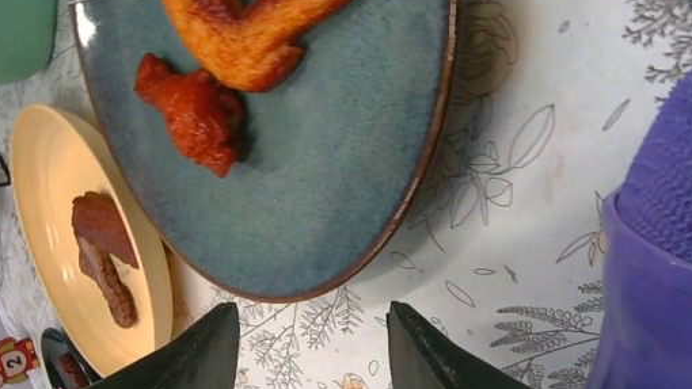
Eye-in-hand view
Which side border of the image, left or right, has less space between it and the purple tube @ 675,350?
A: left
B: right
B
To hold on to the purple tube @ 675,350 with a single half-width crop, which side should I cut away, left or right?
A: left
B: right
A
